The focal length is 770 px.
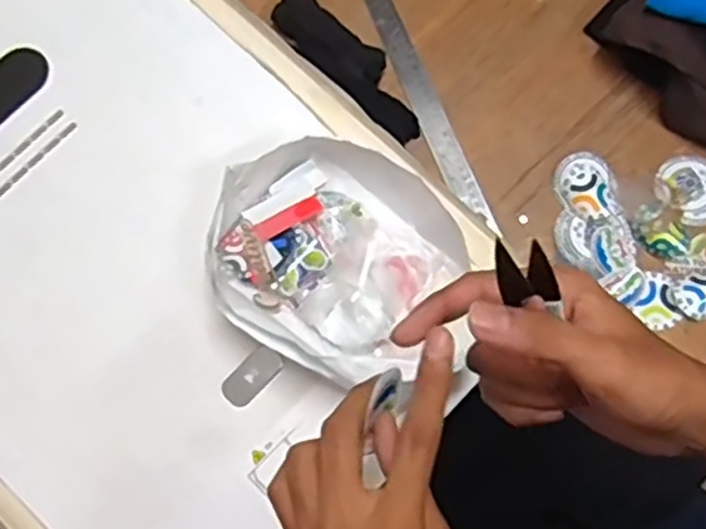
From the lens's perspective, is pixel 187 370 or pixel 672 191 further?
pixel 672 191

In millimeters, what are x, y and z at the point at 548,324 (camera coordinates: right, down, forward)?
(82, 25, 319)

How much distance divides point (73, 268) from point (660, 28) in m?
0.554

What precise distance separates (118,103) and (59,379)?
0.214m

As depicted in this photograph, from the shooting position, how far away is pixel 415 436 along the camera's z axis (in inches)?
12.72

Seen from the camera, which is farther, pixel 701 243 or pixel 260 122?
pixel 701 243

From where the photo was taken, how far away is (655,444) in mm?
365

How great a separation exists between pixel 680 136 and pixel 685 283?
0.149 meters

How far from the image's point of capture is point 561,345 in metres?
0.317

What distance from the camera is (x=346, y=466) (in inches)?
13.08

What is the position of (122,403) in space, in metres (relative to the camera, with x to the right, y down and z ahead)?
(-0.164, 0.100, 0.547)

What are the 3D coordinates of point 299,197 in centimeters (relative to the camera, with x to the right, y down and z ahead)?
(-3.9, -4.9, 56.9)

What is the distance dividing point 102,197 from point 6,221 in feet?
0.243

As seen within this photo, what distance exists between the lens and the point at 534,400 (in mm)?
369

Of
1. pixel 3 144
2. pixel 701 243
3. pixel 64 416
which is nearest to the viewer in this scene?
pixel 64 416

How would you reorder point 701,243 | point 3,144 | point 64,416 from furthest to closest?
point 701,243 > point 3,144 > point 64,416

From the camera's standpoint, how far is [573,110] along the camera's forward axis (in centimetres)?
76.9

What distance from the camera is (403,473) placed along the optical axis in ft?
1.045

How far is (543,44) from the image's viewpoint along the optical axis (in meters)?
0.783

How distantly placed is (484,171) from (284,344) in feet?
1.128

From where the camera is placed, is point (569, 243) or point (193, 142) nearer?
point (193, 142)

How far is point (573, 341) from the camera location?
317mm

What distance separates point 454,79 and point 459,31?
0.166 ft
